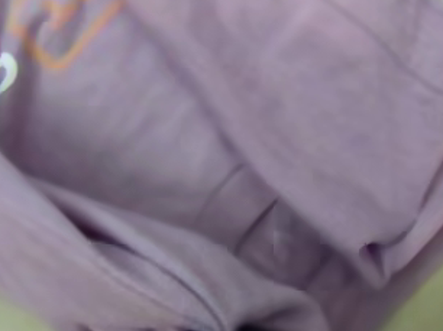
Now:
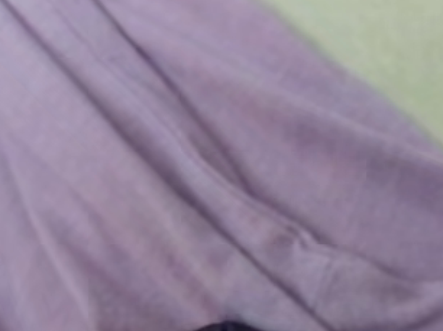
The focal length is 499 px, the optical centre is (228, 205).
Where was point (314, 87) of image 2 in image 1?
out of view
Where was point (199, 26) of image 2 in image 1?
out of view
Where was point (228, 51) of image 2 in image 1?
out of view
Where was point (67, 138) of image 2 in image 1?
out of view
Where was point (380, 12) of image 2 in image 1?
out of view
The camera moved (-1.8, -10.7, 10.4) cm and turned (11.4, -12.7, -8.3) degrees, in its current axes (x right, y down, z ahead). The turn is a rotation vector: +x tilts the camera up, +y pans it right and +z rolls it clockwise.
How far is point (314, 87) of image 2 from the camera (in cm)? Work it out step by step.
In image 1: out of view, so can't triangulate
Depth: about 12.4 cm
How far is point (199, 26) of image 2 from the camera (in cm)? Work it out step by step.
In image 1: out of view, so can't triangulate
Depth: about 13.7 cm
